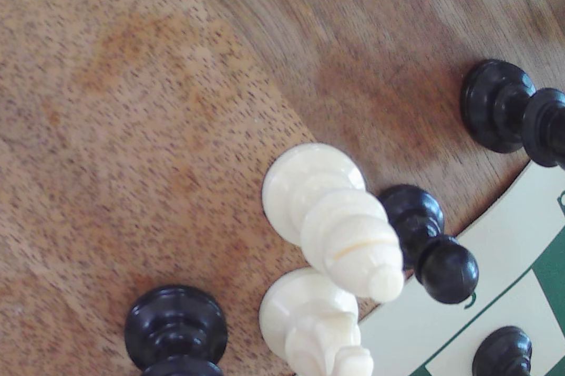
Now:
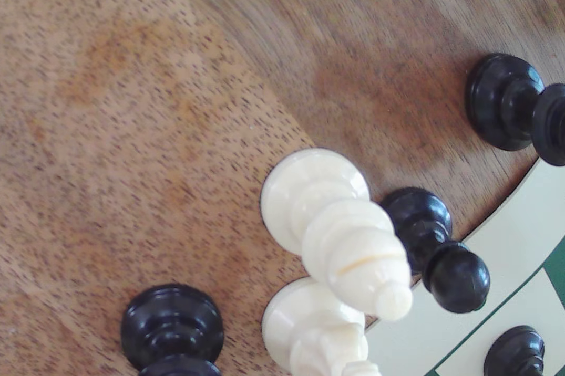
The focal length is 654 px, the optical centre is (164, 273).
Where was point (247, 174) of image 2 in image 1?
[250, 165]
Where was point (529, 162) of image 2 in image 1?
[520, 165]
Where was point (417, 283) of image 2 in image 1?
[409, 276]
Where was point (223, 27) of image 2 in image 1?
[232, 25]
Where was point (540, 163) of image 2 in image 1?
[531, 166]
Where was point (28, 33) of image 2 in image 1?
[48, 22]
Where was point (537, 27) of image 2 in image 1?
[532, 35]
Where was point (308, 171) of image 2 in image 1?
[308, 164]
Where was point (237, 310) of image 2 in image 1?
[236, 297]
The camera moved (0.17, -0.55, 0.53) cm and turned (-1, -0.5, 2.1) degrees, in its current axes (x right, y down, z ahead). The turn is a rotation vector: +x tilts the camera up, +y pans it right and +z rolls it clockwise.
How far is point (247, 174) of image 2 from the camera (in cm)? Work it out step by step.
Same point in image 1: (250, 165)
Lens distortion: small
With the camera's turn undone = (250, 165) rotated by (1, 0.5, -2.1) degrees = (252, 150)
Disparity in y = 150 - 174 = -24 px
Pixels from centre = 150 - 273 = -123 px
Depth = (focal length · move down - pixels from centre · move ahead) / disparity = (654 · (-0.55) - (-123) · 0.53) / (-24) = (-359.7 - (-65.19)) / (-24) = -294.51 / (-24) = 12.3 cm
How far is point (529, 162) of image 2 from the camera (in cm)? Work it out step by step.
Same point in image 1: (520, 165)
Lens distortion: too large to triangulate
Depth by eye ≈ 11.9 cm
